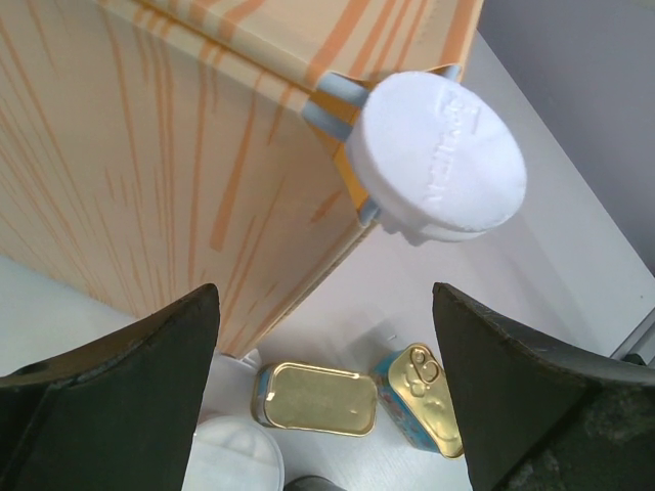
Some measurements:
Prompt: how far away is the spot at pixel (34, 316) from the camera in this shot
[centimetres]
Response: 31.6

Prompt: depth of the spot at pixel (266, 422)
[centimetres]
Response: 31.1

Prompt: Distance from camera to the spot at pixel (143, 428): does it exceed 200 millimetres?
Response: nope

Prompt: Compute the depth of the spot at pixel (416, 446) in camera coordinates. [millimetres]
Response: 379

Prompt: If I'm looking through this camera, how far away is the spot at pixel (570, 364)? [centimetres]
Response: 7.4

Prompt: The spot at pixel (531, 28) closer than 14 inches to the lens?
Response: nope

